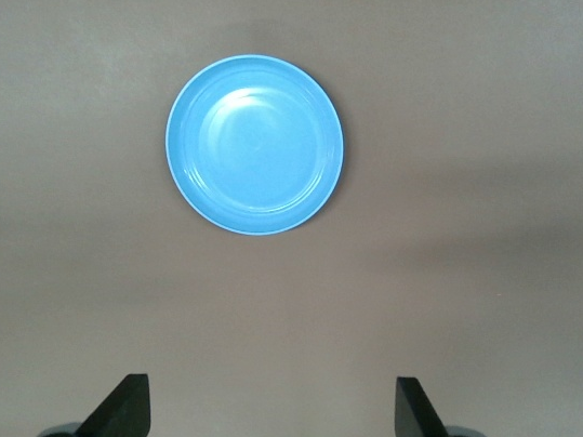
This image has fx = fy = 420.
Is the gripper going to be short of the light-blue plate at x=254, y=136 even after moving 20 centimeters in the direction it points? Answer yes or no.
yes
Tell me the up/down offset of the light-blue plate relative to the end effector's line of sight in the wrist image. Answer in a sentence.
In the tool frame, the up-or-down offset from the tool line to the light-blue plate is 13.2 centimeters up.
How big is the sideways gap from the hand to the light-blue plate, and which way? Answer in a sentence.
Taken left-right from the claw, the light-blue plate is located 4.3 centimeters to the left.
